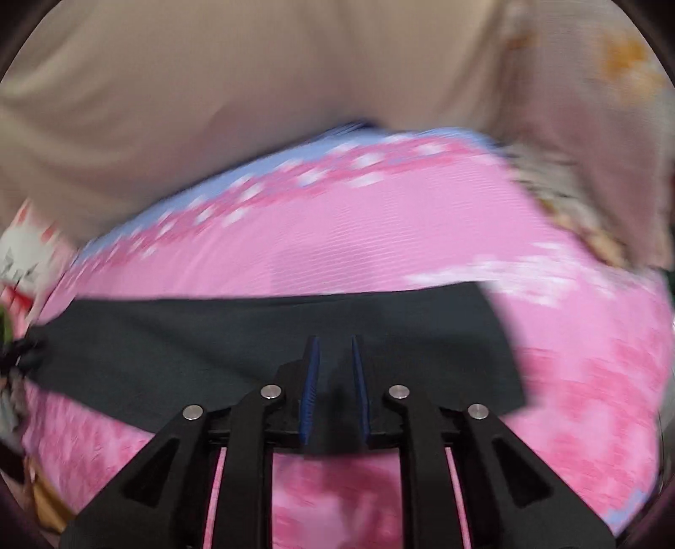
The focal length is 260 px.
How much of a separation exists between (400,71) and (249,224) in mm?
329

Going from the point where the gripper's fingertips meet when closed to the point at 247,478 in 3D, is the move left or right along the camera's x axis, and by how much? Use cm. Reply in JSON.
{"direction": "left", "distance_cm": 2.3}

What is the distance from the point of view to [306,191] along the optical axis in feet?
1.162

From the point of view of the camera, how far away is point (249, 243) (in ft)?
1.007

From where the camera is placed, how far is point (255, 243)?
0.999 ft

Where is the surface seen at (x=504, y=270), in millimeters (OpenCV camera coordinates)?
(157, -5, 208)

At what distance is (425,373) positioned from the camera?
165 mm

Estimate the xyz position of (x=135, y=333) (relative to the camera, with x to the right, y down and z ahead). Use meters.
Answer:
(-0.248, 0.071, 0.243)

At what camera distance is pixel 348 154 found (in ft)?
1.290

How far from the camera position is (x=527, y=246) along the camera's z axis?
218mm

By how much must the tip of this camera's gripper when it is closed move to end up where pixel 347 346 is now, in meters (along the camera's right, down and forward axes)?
(0.007, 0.016, 0.062)

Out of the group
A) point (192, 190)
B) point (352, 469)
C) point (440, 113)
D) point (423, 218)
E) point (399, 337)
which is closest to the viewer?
point (352, 469)

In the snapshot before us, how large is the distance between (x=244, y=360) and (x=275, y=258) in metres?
0.122

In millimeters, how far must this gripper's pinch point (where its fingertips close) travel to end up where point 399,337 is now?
76

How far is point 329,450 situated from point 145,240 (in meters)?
0.497

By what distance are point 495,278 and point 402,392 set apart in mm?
181

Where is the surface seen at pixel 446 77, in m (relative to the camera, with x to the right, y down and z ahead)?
(0.174, -0.317, 0.296)

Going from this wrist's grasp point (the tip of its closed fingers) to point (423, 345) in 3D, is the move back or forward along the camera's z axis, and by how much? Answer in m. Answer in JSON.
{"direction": "forward", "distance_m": 0.051}

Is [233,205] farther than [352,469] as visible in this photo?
Yes

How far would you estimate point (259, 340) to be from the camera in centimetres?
20.7

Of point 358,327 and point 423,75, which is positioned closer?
point 358,327

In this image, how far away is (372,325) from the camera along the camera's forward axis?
0.200 meters

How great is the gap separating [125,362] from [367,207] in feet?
1.147

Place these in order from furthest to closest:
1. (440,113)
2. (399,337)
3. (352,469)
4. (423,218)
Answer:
(440,113), (423,218), (399,337), (352,469)

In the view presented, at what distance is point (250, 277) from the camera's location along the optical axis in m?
0.266

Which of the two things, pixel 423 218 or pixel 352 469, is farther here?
pixel 423 218

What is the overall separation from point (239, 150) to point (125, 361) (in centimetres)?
40.8
